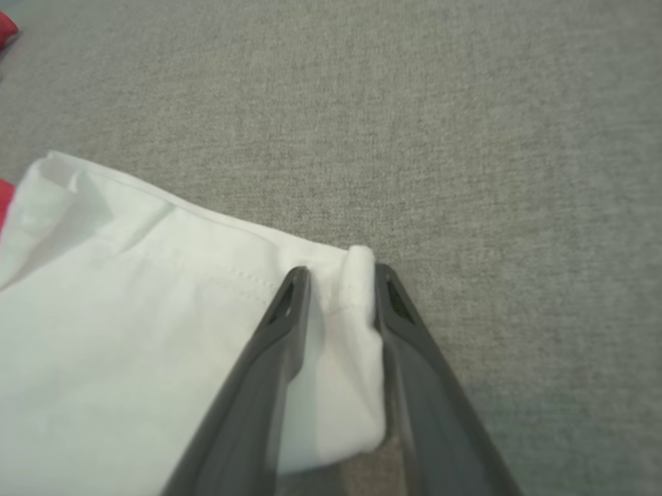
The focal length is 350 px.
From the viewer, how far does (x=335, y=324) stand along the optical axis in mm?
88

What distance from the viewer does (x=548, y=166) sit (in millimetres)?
92

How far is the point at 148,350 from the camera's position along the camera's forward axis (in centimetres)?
9.6

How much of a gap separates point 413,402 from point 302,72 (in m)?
0.116

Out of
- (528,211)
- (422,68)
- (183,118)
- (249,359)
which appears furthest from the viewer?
(183,118)

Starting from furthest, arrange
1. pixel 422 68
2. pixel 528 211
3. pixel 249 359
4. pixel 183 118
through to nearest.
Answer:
1. pixel 183 118
2. pixel 422 68
3. pixel 528 211
4. pixel 249 359

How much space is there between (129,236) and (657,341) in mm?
144

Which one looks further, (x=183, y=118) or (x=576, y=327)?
(x=183, y=118)

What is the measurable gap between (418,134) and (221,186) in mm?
66

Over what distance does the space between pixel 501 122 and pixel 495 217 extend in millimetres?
30

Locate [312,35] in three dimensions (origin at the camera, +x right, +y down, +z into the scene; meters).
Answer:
(-0.007, -0.083, 0.133)

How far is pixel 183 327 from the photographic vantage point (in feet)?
0.320

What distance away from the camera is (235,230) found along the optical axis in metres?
0.106

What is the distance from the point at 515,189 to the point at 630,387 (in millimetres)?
52

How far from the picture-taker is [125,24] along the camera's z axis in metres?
0.176

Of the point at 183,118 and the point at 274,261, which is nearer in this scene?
the point at 274,261

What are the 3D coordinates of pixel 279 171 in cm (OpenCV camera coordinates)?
(-1.7, -2.5, 11.3)

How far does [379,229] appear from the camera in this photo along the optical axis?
0.098 m

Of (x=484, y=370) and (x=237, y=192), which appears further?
(x=237, y=192)

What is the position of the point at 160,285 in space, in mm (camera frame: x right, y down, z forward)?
(-52, 11, 104)

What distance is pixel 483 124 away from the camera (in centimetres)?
10.1

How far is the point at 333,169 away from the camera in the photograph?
10.8cm

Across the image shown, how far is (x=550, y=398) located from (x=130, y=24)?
0.775 ft
